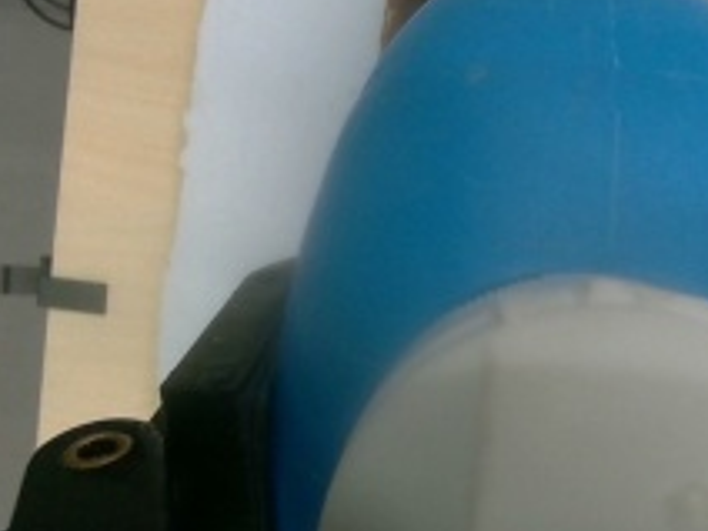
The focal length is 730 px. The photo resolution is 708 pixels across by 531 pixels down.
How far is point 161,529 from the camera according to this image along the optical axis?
64mm

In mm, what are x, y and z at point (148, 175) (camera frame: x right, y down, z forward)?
(-132, -59, 497)

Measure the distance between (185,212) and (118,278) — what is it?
0.07m

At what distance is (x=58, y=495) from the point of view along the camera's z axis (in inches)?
2.73

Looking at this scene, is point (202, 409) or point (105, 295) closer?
point (202, 409)

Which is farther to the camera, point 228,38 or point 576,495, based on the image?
point 228,38

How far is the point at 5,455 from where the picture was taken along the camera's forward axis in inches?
49.84

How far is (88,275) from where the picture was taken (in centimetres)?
51.2

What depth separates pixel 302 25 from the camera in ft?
1.52

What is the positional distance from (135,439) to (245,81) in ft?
1.38

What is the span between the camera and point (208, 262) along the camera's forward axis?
1.600 ft

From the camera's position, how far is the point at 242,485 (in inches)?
3.09

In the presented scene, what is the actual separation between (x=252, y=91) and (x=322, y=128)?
0.164 feet

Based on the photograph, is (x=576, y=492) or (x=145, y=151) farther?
(x=145, y=151)

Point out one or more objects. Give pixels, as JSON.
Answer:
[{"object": "rounded bottle", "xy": [559, 195]}]

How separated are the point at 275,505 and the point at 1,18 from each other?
51.05 inches

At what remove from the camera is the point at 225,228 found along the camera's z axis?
1.587 ft

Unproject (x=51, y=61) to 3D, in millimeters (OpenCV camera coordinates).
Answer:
(-463, -317, 1193)
